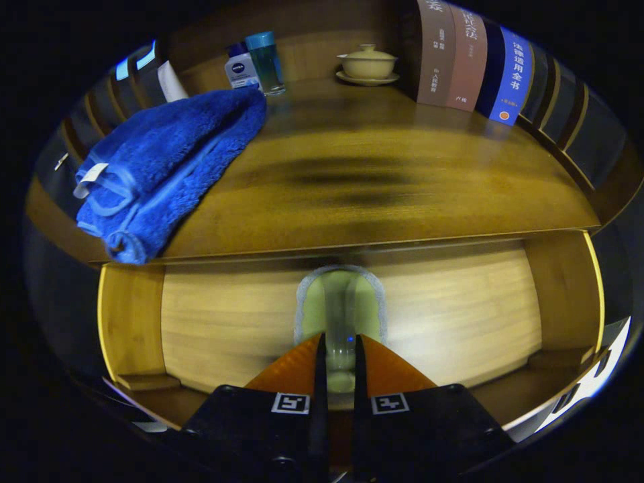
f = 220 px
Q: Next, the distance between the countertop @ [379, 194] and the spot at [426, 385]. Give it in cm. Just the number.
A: 11.6
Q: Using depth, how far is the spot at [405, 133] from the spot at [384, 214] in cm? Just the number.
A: 9.8
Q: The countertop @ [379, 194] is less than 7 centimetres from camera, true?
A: no
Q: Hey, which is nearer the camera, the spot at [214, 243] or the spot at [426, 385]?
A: spot at [426, 385]
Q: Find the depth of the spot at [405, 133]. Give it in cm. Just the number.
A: 15.0
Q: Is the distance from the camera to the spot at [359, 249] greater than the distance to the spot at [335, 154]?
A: no
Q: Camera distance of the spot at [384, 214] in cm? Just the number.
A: 11.5
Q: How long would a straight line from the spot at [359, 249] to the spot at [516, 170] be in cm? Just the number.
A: 15.9
